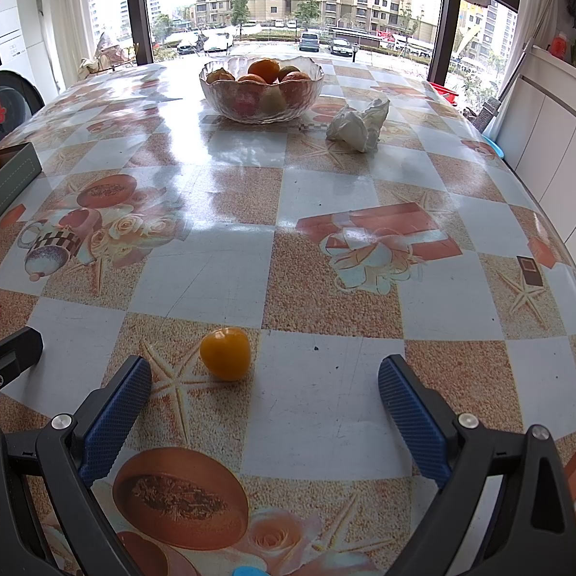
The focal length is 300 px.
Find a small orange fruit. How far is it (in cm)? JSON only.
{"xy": [226, 354], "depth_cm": 10.4}
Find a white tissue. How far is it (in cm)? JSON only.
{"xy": [352, 126], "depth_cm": 20.1}
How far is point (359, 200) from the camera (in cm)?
18.1
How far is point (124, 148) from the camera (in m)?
0.235
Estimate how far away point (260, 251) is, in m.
0.154
